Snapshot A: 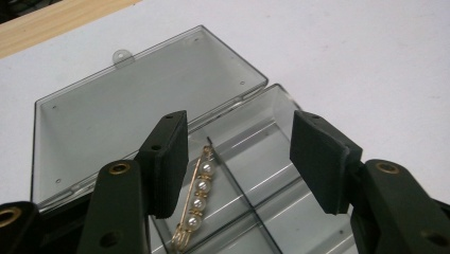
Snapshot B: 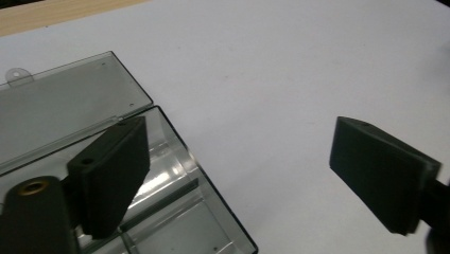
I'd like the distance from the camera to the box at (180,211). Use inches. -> 7.0 in
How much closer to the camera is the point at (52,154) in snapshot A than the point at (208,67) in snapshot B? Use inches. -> 3.0 in
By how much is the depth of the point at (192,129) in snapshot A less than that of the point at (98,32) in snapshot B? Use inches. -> 4.8 in
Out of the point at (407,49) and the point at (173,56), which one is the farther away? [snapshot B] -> The point at (407,49)
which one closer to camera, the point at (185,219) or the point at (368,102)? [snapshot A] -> The point at (185,219)
